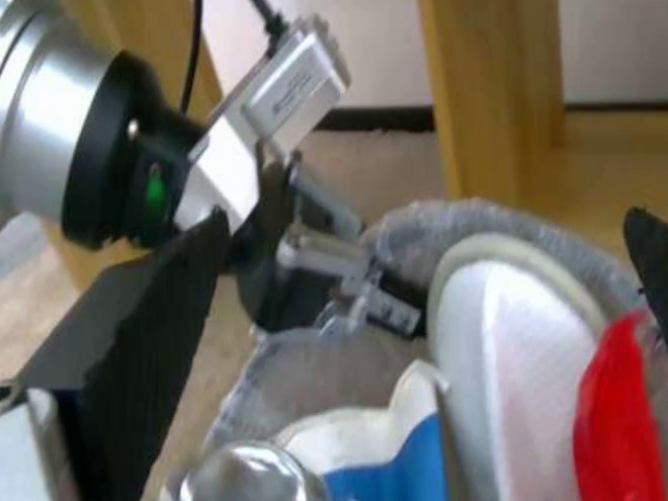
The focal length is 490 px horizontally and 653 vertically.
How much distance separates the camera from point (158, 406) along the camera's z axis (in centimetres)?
9.2

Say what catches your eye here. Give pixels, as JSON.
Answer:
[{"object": "blue-white packet", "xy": [399, 473]}, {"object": "white slipper", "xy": [521, 393]}, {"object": "red wrapper", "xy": [617, 443]}]

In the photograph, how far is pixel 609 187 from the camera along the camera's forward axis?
0.619 m

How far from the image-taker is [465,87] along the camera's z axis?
0.481 m

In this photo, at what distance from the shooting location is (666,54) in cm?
71.4

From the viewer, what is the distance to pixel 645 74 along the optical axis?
74.5 centimetres
